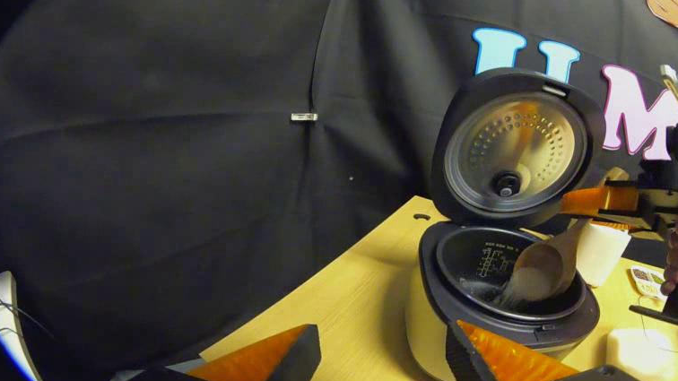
Operator: Is the gap between the camera and the point at (192, 142) smaller than 1m?
Robot: Yes
Operator: I want to know how far the point at (401, 72) is from the camera. [m] Digits only.
Robot: 0.823
Operator: At what distance from the camera does the point at (253, 288) appear (m)? Digits only.
Robot: 0.950
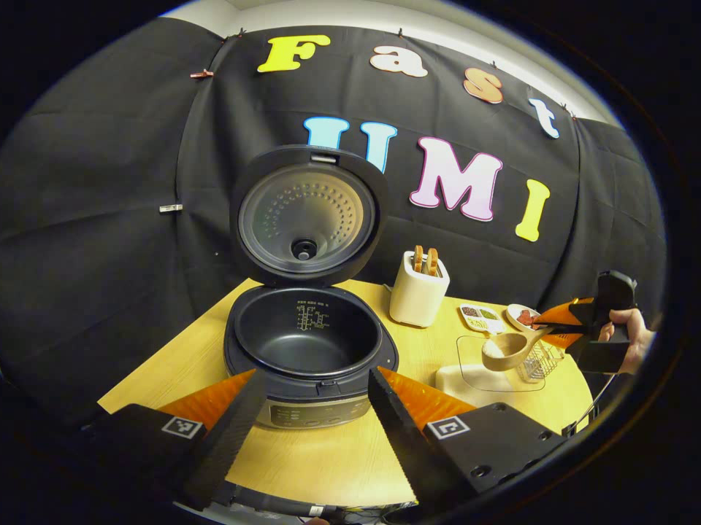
Operator: Is the gap between the camera and the point at (407, 359) smaller than 0.9m?
Robot: Yes
Operator: I want to know how far the point at (421, 349) is from the camera. [m] Digits only.
Robot: 0.509
Operator: At what distance from the camera does the point at (336, 402) appear (m)? Digits only.
Robot: 0.203
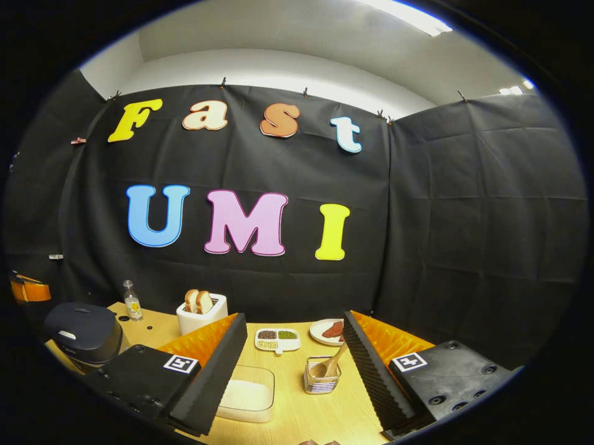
Operator: Is the gap between the camera and the point at (189, 275) smaller than 1m?
Robot: Yes
Operator: I want to know how far the point at (162, 265) is from the camera. [m] Digits only.
Robot: 0.732
Operator: At what distance from the camera does the point at (191, 227) appear (m)? Digits only.
Robot: 0.788
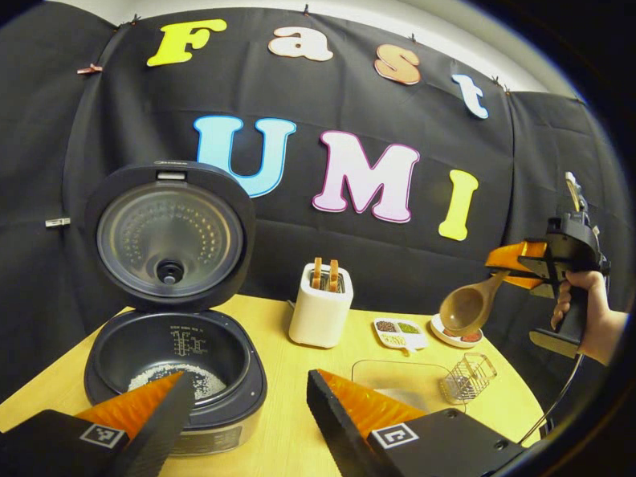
Operator: Is the gap between the camera and the point at (209, 110) smaller than 0.29m?
Robot: No
Operator: I want to know how far the point at (54, 233) is from the camera. [m] Digits only.
Robot: 0.540
Operator: At what distance from the camera does the point at (143, 247) appear (m)? Digits only.
Robot: 0.296
